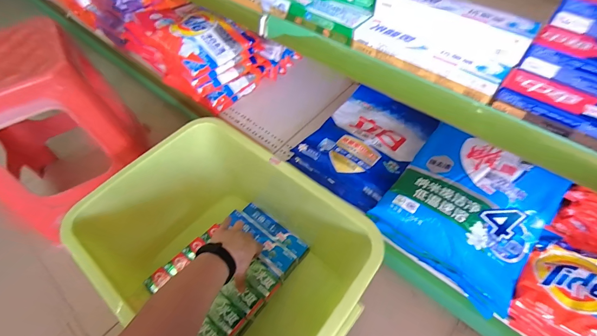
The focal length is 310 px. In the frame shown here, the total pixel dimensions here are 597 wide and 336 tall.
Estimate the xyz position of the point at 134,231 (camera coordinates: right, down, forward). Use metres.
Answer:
(-0.384, 0.147, 0.717)

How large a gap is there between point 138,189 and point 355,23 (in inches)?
21.17

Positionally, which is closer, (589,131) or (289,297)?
(589,131)

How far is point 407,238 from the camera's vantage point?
572 millimetres

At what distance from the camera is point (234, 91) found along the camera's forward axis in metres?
0.882

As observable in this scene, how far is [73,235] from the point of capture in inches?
24.09

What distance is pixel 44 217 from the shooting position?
970 millimetres

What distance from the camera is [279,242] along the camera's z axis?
2.456ft

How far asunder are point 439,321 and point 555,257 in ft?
0.866

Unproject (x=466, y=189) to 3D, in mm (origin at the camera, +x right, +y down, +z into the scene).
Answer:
(314, 40, 574)

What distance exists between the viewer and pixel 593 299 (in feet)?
1.592

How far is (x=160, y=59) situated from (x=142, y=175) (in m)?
0.495

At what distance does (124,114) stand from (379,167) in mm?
730

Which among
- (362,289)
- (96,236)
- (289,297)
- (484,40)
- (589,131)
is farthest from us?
(289,297)

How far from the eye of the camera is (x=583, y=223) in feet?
1.842

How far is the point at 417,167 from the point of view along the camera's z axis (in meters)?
0.640

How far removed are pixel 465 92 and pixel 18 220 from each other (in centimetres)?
125.2

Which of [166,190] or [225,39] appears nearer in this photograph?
[166,190]

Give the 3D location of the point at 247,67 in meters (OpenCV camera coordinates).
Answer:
(-0.146, -0.290, 0.886)

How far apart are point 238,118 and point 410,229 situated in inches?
21.77

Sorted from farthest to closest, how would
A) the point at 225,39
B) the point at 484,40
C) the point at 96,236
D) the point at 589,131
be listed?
the point at 225,39 → the point at 96,236 → the point at 484,40 → the point at 589,131

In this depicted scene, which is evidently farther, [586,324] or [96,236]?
[96,236]

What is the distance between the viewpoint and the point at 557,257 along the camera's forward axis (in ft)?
1.786
